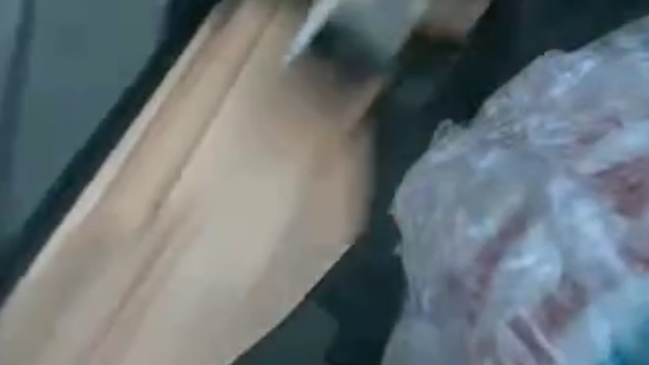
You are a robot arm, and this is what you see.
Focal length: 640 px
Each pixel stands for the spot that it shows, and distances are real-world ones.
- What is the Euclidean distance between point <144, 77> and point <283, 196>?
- About 17.8 cm, straight-line.
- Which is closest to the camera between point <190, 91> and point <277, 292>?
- Point <277, 292> is nearer the lens.
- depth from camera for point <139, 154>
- I'd say 56.0 cm.
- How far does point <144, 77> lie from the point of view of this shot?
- 61.8 cm from the camera.
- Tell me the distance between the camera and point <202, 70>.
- Approximately 63.3 cm.
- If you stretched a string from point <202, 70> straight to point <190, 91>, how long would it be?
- Roughly 2.5 cm in a straight line.
